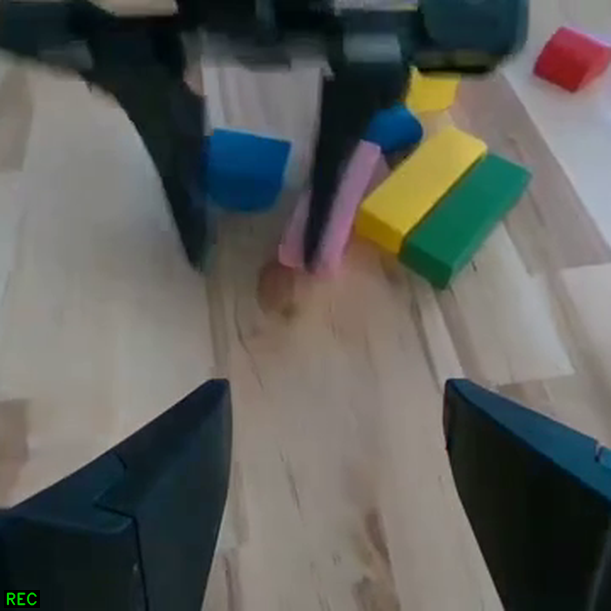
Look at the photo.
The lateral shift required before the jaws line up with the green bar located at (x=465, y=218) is 6.5 cm to the right.
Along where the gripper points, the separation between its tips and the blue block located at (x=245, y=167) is 15.5 cm.
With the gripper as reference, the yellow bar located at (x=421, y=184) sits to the right.
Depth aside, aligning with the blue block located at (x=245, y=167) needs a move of 3.1 cm to the left and 2.7 cm up.
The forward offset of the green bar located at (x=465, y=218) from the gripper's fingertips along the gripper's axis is 14.3 cm.
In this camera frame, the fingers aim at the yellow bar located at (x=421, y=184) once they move up.
